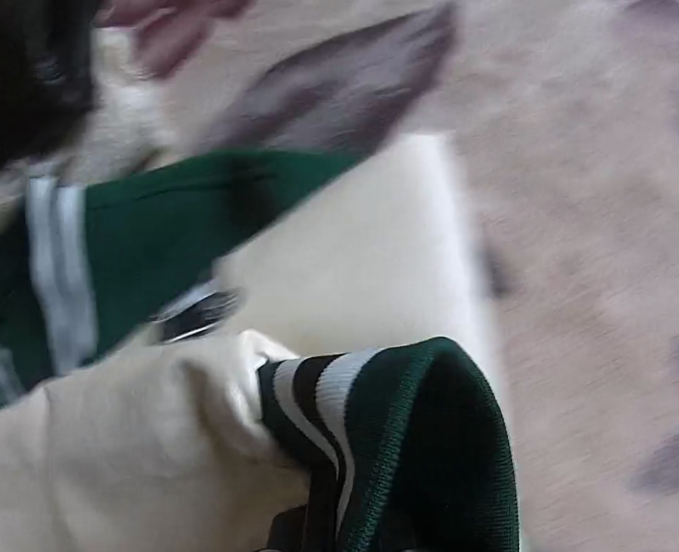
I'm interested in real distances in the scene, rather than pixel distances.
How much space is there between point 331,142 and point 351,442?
0.601 ft

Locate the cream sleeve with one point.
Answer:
(118, 446)

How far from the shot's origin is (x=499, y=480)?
0.084m

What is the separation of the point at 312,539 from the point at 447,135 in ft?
0.638

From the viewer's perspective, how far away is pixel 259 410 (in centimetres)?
12.2

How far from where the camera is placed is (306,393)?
0.347 feet

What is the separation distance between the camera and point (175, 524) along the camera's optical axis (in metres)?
0.129

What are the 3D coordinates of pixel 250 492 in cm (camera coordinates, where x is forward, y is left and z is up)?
(12.8, 3.0, -7.0)

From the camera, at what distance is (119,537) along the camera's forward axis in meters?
0.130

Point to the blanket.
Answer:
(660, 203)

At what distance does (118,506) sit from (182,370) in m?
0.065

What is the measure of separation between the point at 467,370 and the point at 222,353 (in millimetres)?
74

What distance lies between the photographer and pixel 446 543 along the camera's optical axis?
8.6 cm

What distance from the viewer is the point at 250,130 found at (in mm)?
259

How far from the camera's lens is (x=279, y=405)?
4.55 inches

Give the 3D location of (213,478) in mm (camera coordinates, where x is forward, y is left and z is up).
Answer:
(130, 43, -66)
